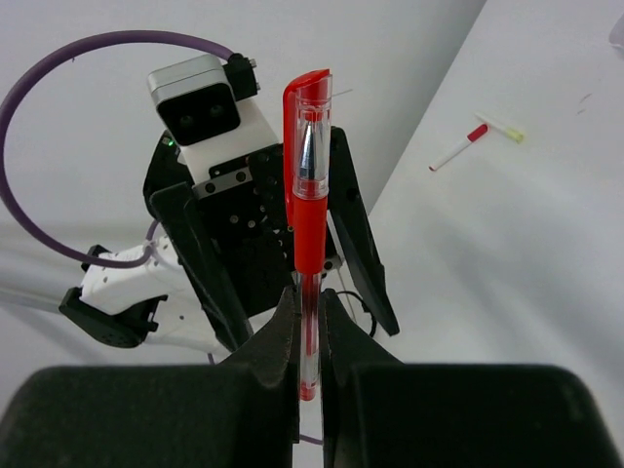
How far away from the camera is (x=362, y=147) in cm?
87.1

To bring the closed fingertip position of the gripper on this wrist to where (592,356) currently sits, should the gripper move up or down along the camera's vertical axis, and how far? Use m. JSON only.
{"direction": "down", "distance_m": 0.082}

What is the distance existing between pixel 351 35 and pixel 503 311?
1.948 ft

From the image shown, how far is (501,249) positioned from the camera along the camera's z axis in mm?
468

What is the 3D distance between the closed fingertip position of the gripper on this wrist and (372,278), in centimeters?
6.1

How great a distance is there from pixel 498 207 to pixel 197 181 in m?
0.40

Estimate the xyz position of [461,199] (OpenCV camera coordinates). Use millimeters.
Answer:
(212, -59, 571)

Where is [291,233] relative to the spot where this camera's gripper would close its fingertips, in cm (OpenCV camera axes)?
(-1.5, -2.5, 10.2)

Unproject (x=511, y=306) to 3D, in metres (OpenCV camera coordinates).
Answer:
(0.216, 0.076, 0.428)

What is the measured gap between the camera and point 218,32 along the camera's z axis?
71.0 centimetres

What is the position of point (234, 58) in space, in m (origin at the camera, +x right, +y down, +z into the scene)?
(-0.046, -0.098, 0.206)

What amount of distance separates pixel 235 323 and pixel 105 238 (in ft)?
2.69

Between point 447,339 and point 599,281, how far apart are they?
20.2 centimetres

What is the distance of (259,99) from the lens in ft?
2.57

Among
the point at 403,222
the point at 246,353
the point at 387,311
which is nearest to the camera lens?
the point at 246,353

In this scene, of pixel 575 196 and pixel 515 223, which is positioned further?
pixel 515 223

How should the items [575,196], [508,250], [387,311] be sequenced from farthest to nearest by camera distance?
[508,250]
[575,196]
[387,311]

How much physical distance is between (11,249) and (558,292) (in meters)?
1.06

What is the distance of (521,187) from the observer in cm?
47.2

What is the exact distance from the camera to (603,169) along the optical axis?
1.249 feet

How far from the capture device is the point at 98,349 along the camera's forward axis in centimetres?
100.6

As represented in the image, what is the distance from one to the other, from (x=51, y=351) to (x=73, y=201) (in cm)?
44.4

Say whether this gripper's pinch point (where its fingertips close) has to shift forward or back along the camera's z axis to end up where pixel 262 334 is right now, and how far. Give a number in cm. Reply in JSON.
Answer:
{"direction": "back", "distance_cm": 5.2}

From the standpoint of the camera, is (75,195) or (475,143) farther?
(75,195)

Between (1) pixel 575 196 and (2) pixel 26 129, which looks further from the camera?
(2) pixel 26 129

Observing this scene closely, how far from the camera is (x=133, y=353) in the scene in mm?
1010

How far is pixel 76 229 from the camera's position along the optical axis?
0.86m
